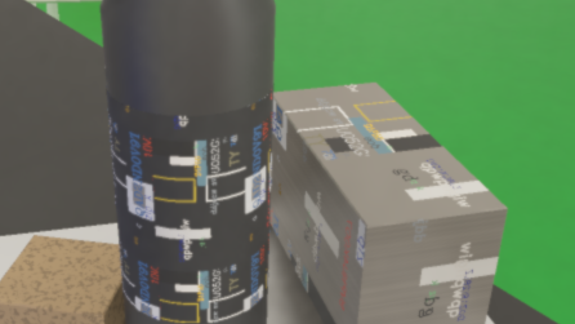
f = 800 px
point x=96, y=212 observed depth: 54.5 centimeters
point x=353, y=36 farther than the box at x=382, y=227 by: 245.2 centimeters
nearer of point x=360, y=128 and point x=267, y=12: point x=267, y=12
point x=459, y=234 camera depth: 38.6 centimeters
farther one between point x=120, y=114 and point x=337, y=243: point x=337, y=243
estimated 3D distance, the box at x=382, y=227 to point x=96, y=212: 24.8 centimeters
